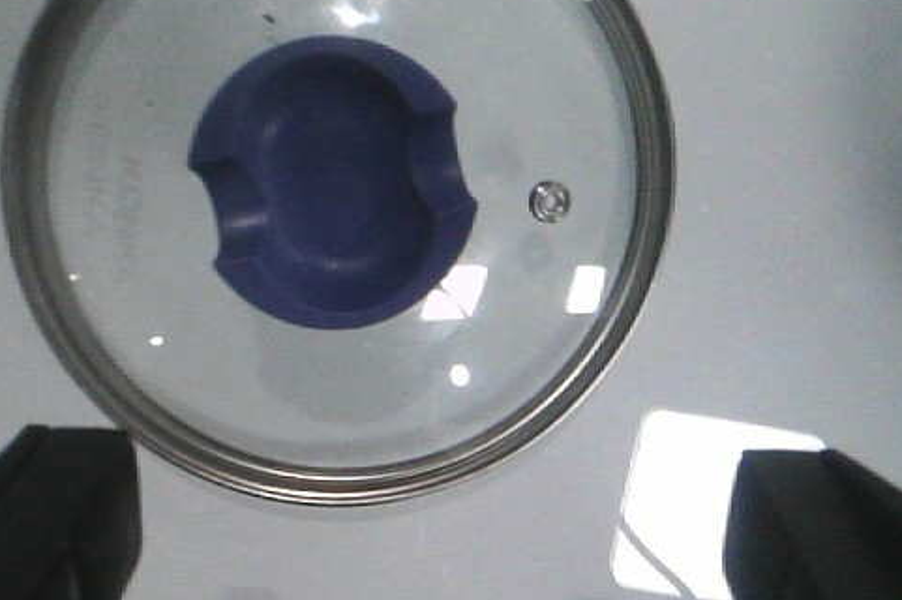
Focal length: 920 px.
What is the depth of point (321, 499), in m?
0.26
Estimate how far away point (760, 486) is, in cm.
9.8
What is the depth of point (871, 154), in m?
0.26
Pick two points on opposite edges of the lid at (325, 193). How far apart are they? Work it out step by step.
Physical size ~ 17.9 cm
Endpoints: (4, 193), (670, 193)
Size in the image = 670 - 4 = 666 px
